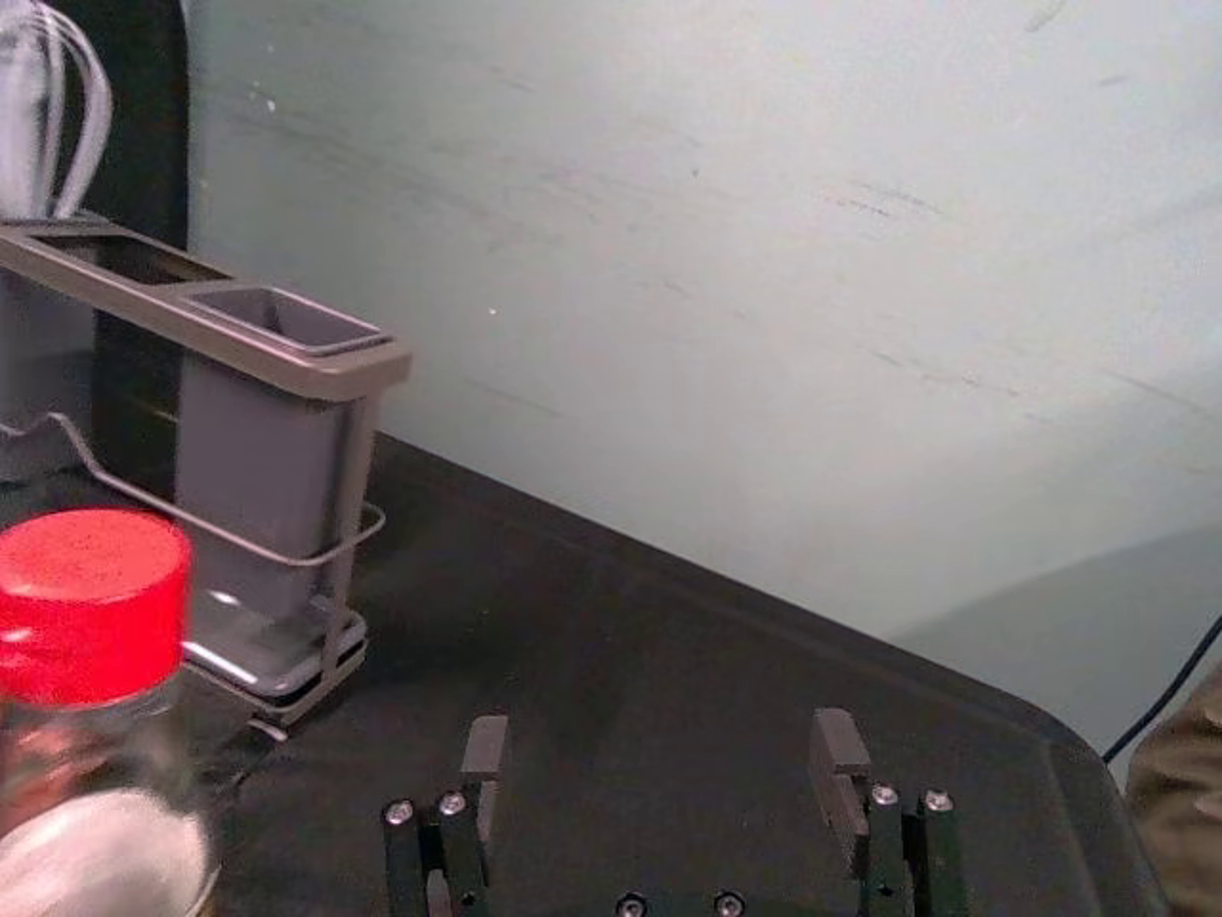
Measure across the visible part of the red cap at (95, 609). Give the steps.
Real span ~ 3.3 cm
Edges: (95, 511), (95, 702)
Span in the image = 702 - 511 = 191 px
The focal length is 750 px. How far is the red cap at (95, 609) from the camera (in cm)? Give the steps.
Depth = focal length * real span / span in the image = 750 * 3.3 / 191 = 13.0 cm
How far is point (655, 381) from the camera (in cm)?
82.7
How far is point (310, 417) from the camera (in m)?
0.27
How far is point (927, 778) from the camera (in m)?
0.41
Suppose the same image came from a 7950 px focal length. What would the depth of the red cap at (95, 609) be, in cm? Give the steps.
Depth = focal length * real span / span in the image = 7950 * 3.3 / 191 = 137.4 cm
